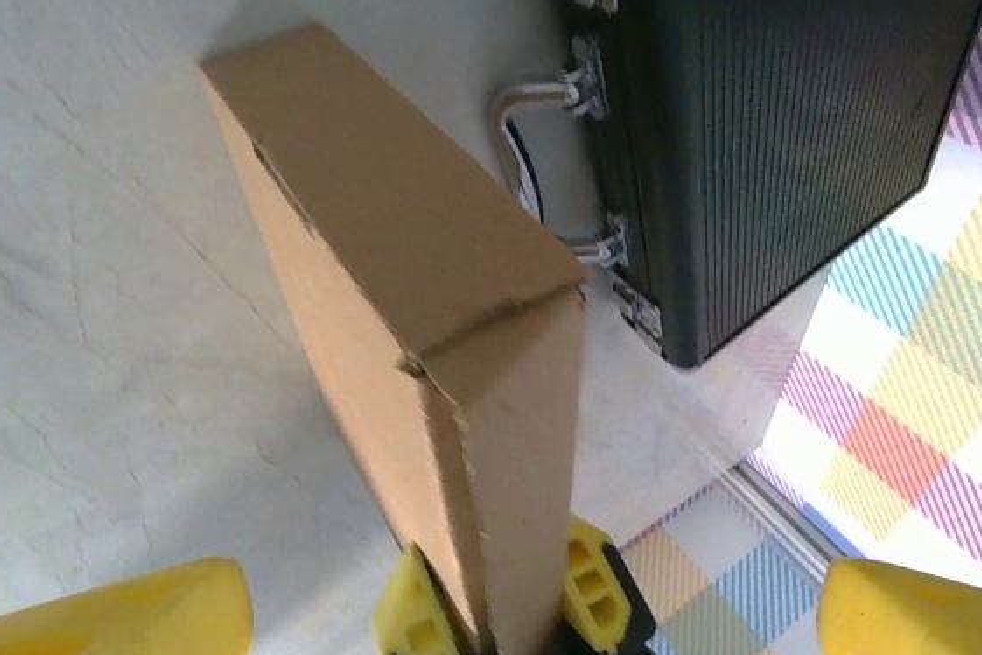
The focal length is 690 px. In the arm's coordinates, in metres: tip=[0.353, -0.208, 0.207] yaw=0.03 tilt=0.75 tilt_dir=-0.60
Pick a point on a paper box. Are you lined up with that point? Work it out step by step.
Paper box: at (419, 300)
Where the gripper would land if lowered straight down: (122, 56)
Gap right in the picture: about 0.018 m
Gap up in the picture: about -0.004 m
Picture right, in the arm's axes = (cos(yaw), sin(yaw)) = (cos(0.03), sin(0.03)) = (1.000, 0.030)
Picture up, in the arm's axes = (-sin(yaw), cos(yaw)) = (-0.030, 1.000)
Move = gap right * picture right + gap up * picture up = 0.018 * (1.000, 0.030) + (-0.004) * (-0.030, 1.000) = (0.018, -0.003) m
Goal = tip + move = (0.353, -0.208) + (0.018, -0.003) = (0.371, -0.211) m
Distance to move = sqrt(0.018^2 + (-0.003)^2) = 0.018 m
Lined up (within 0.02 m)? 0.018 < 0.02, so yes
